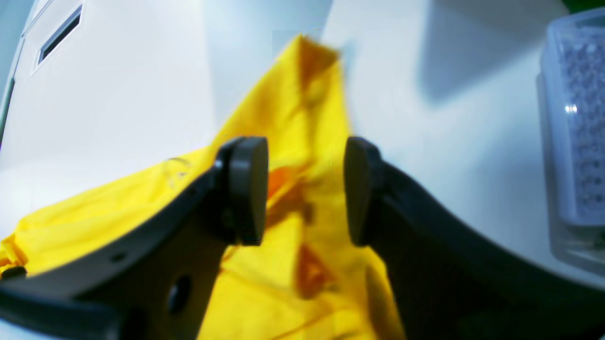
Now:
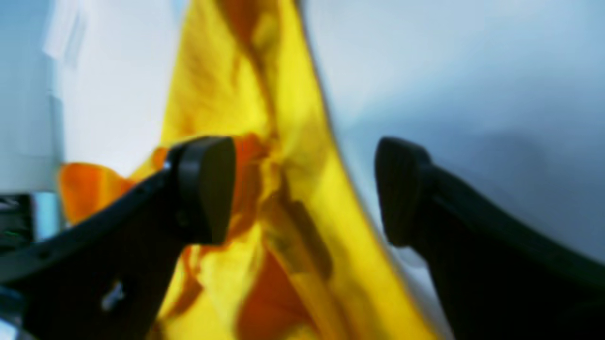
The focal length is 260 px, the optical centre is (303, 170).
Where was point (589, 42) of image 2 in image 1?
[459, 174]
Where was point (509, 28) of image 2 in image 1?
[429, 159]
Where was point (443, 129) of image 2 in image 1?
hidden
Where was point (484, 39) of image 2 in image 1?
[418, 161]
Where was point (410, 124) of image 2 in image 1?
hidden
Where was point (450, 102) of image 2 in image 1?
hidden
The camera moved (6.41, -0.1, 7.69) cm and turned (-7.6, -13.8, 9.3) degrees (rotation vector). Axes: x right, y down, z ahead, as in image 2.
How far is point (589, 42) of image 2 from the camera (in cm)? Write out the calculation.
Same point in image 1: (459, 174)
Lens distortion: too large to triangulate
Depth ≈ 8.3 cm
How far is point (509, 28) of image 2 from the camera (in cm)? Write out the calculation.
Same point in image 1: (429, 159)
Lens distortion: small
With the camera's turn undone = (429, 159) rotated by (7.6, 13.8, -9.3) degrees = (515, 89)
Shift in y = 89 − 28 = 61 px
Pixels from centre = 89 − 170 = -81 px
Depth = (focal length × move down − pixels from centre × move ahead) / shift = (260 × (-0.1) − (-81) × 7.69) / 61 = (-26 − (-622.89)) / 61 = 596.89 / 61 = 9.8 cm
